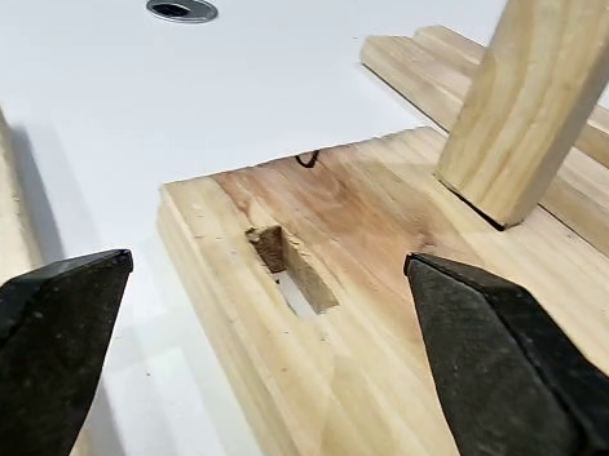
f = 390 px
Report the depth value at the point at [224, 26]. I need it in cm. About 32.1 centimetres.
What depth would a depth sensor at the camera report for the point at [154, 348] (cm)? About 13.0 centimetres.
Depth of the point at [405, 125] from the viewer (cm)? About 26.3 centimetres.
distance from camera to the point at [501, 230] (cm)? About 16.6 centimetres.
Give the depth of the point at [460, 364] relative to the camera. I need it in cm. About 7.4 centimetres.
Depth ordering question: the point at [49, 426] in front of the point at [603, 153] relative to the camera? Yep.
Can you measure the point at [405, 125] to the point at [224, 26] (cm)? About 17.6 centimetres.
